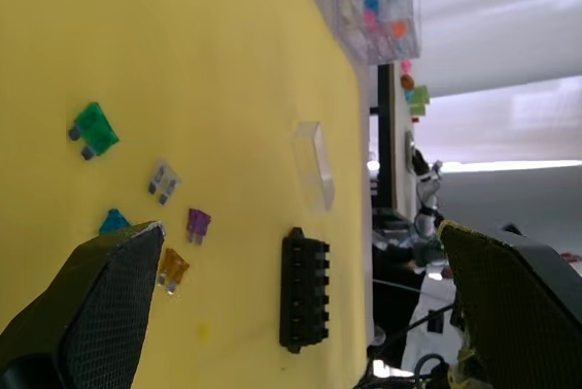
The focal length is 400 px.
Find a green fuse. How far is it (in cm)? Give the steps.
Pixel: (91, 125)
Endpoints: (80, 115), (104, 151)
Span in pixels = sqrt((104 - 80)^2 + (151 - 115)^2) = 43 px
Physical span: about 1.6 cm
Distance = focal length * physical span / span in pixels = 400 * 1.6 / 43 = 14.9 cm
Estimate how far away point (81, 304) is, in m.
0.06
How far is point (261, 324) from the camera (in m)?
0.29
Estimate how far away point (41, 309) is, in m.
0.06
